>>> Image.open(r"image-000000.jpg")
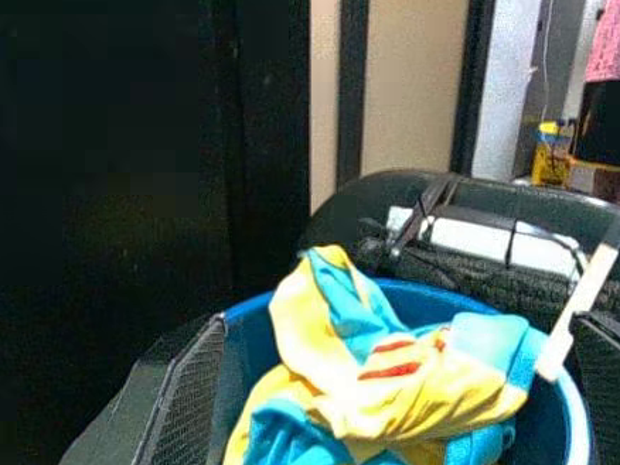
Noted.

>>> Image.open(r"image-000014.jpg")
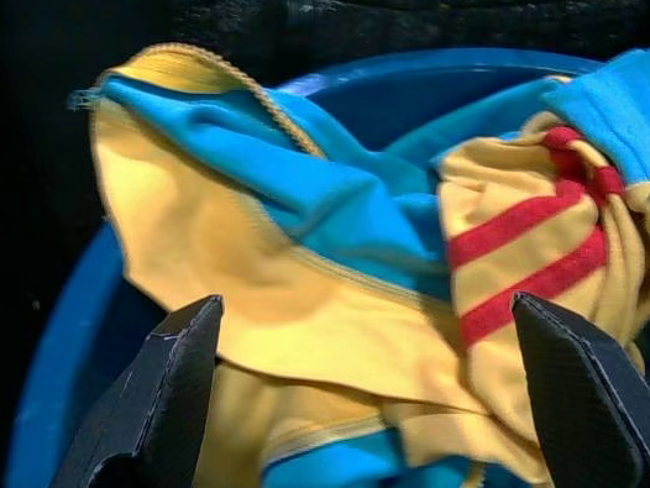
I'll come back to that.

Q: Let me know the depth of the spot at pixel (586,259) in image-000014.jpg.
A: around 16.1 cm
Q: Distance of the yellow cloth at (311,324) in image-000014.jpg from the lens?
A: around 17.8 cm
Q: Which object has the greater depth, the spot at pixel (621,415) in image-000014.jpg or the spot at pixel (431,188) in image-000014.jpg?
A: the spot at pixel (431,188) in image-000014.jpg
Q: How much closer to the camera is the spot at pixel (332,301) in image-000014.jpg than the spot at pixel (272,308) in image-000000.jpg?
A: 32.2 cm
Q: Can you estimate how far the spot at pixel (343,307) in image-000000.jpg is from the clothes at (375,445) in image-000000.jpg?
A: around 12.4 cm
